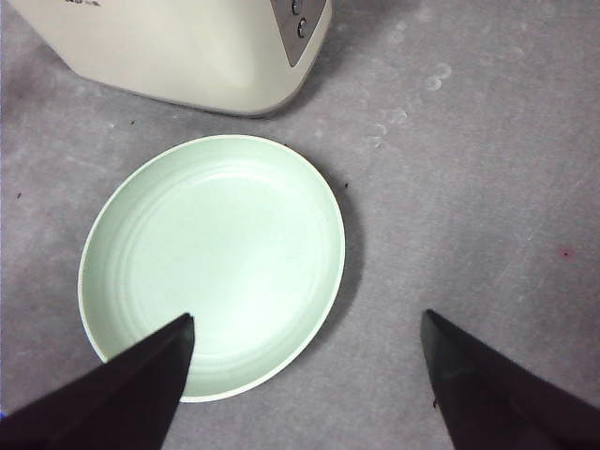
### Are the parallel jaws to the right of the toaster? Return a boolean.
true

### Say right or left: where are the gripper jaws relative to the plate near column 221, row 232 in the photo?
right

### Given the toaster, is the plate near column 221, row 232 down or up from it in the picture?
down

